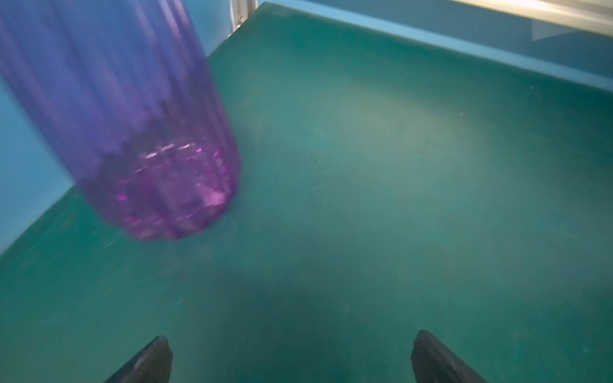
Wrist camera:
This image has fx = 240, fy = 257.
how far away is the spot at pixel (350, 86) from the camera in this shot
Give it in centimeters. 29.1
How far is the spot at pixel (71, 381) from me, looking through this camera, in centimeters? 12.2
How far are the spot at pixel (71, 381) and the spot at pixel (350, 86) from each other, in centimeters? 32.8
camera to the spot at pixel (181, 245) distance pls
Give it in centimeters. 17.0
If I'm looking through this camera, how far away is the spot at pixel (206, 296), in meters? 0.154
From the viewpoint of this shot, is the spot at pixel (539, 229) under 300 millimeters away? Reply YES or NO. YES
